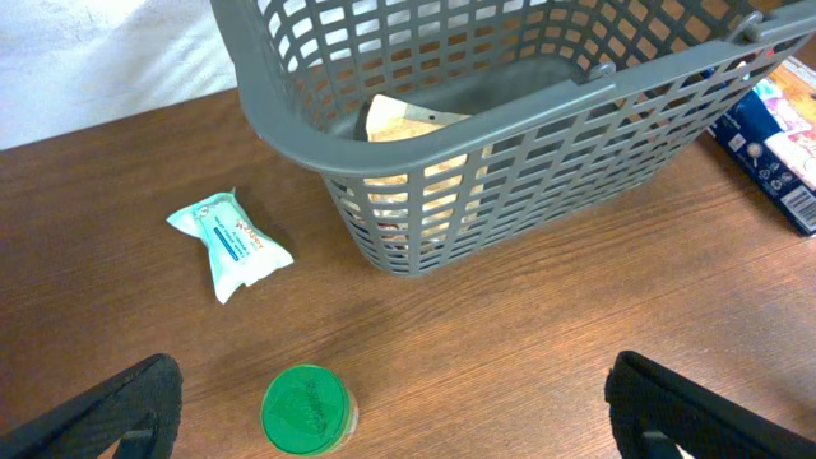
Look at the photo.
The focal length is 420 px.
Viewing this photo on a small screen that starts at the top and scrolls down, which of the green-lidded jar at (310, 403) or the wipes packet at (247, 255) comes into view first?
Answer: the wipes packet
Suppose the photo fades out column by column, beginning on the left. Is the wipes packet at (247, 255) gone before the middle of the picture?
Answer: yes
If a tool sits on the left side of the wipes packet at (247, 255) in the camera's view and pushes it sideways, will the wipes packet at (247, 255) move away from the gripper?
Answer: no
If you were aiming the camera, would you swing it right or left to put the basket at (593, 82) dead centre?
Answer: right
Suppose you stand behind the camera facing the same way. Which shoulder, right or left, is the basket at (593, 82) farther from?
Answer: left
